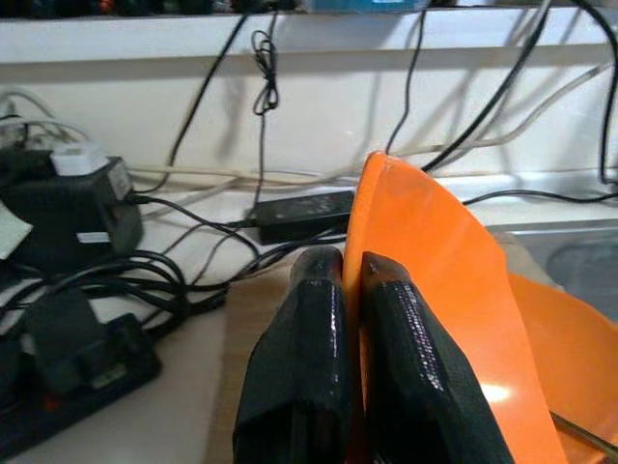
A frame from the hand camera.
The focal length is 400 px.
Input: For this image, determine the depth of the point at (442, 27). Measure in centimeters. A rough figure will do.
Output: Close to 41 cm.
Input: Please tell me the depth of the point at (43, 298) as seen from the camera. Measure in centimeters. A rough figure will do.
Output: The camera is 29 cm from the point at (43, 298).
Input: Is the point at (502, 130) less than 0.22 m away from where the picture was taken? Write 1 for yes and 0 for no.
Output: 0
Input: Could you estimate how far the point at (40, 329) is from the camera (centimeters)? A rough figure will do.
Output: The depth is 27 cm.
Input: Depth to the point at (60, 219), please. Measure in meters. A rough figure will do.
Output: 0.38 m.
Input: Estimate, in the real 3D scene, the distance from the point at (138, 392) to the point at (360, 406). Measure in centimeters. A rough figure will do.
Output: Just about 30 cm.
